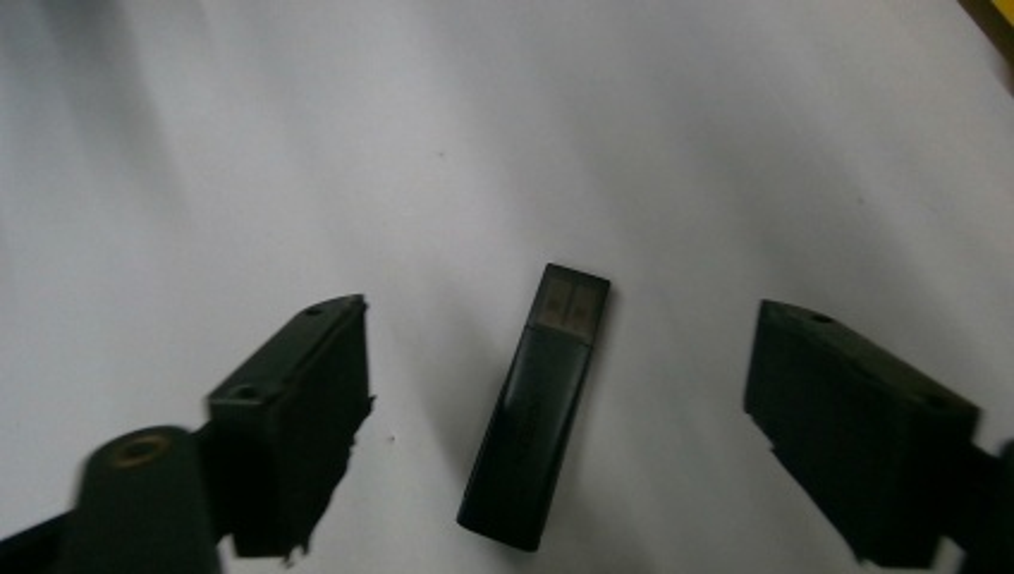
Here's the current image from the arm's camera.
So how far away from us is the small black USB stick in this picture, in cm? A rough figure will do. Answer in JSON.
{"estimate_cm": 11}
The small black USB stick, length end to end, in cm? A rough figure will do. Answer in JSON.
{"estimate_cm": 6}
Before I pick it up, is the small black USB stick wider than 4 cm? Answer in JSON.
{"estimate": false}
